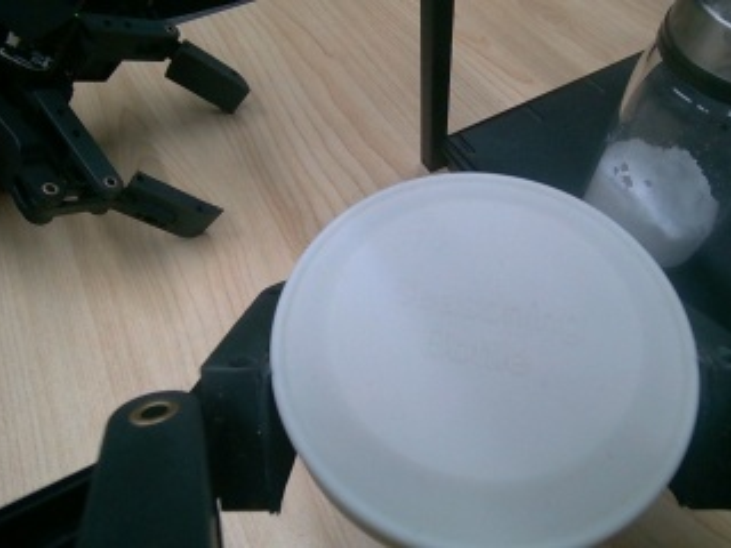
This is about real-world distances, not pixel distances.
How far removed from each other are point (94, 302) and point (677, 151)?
0.795 ft

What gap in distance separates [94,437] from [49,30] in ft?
0.516

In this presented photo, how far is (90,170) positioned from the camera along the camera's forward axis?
0.668 ft

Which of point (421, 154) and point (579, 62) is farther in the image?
point (579, 62)

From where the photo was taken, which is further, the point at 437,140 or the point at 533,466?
the point at 437,140

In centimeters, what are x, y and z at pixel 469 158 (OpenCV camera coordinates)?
(5.2, -5.7, 24.4)

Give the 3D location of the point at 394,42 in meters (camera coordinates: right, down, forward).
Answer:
(0.019, -0.152, 0.324)

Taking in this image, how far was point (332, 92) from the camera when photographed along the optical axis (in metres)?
0.300

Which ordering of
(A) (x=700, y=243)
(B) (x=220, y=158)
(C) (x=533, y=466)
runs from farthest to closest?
(B) (x=220, y=158), (A) (x=700, y=243), (C) (x=533, y=466)

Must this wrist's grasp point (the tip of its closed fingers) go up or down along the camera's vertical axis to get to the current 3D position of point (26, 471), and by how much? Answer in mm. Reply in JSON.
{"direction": "down", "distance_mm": 64}

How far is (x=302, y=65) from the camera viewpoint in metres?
0.316

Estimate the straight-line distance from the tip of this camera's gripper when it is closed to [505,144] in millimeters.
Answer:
165

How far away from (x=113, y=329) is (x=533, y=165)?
208 mm

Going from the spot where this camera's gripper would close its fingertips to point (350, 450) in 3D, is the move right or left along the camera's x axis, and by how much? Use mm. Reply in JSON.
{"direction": "left", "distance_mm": 21}

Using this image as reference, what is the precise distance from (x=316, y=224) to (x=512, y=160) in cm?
10.3

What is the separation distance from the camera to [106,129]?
29.6 centimetres

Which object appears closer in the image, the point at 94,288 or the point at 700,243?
the point at 700,243

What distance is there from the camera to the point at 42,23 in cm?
19.9

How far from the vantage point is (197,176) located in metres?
0.270

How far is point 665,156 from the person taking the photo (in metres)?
0.159

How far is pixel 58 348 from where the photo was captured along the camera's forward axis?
22.1 cm

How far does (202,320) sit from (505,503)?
0.195 meters

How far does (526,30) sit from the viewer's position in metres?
0.324

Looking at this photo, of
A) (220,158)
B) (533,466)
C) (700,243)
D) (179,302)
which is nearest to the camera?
(533,466)

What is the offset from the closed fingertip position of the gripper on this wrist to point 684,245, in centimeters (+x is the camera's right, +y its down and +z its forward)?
(10.8, -2.0, 7.6)

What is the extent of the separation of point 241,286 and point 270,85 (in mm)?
142

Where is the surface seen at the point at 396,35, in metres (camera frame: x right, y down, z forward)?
(0.021, -0.158, 0.328)
